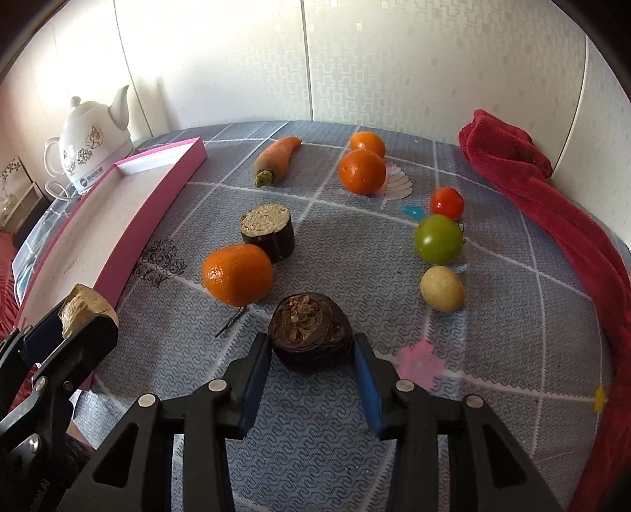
depth of the green tomato at (x=439, y=240) (inches) = 5.3
the dark cut cylinder at (x=266, y=226) - width (inches) = 1.3
nearest to cam (the red tomato at (x=445, y=201)|the carrot) = red tomato
